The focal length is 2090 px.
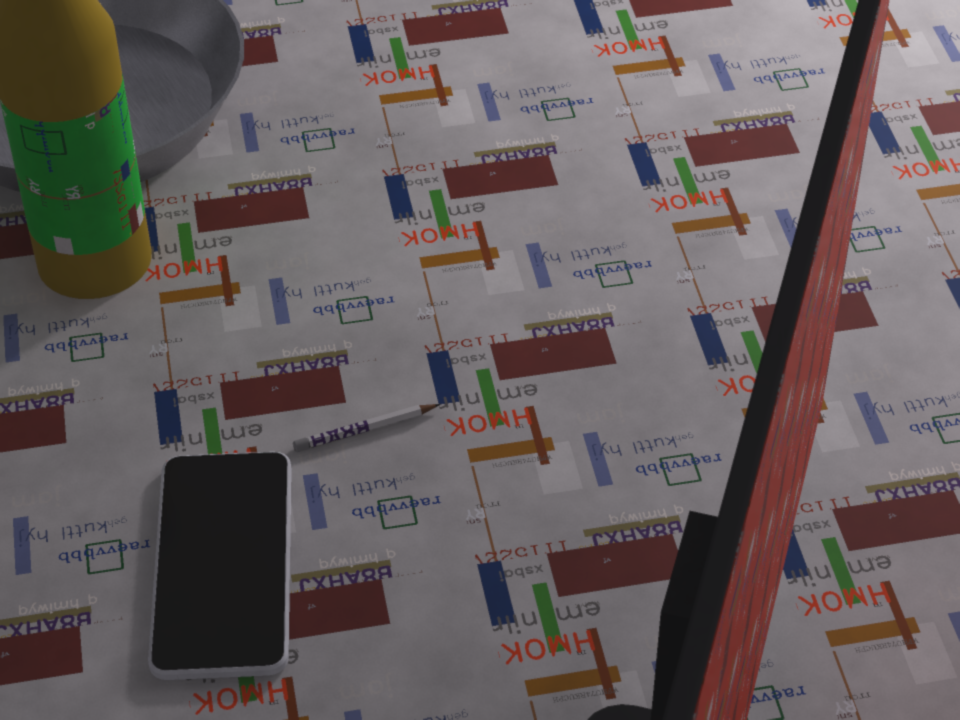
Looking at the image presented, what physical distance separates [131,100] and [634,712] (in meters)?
0.625

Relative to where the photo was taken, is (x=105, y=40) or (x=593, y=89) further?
(x=593, y=89)

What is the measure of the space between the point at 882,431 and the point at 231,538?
402 mm

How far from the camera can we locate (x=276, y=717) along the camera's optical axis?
3.737ft

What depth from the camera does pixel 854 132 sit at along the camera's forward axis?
2.891ft

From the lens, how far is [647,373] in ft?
4.315

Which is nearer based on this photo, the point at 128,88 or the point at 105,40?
the point at 105,40

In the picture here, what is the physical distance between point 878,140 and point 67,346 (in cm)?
58.0

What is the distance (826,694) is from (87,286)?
54.4cm

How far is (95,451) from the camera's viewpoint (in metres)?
1.273

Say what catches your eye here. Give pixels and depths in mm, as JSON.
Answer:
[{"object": "pencil", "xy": [361, 427], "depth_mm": 1277}]

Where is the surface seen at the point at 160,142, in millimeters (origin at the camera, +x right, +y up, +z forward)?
(-225, 153, 1466)

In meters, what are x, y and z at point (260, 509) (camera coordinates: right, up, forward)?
(-0.129, -0.088, 1.230)

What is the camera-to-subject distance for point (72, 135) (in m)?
1.265

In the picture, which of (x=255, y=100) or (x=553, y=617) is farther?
(x=255, y=100)

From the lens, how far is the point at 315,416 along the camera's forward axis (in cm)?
129.2

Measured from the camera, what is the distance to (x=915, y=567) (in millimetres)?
1207

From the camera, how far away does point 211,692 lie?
1.151m
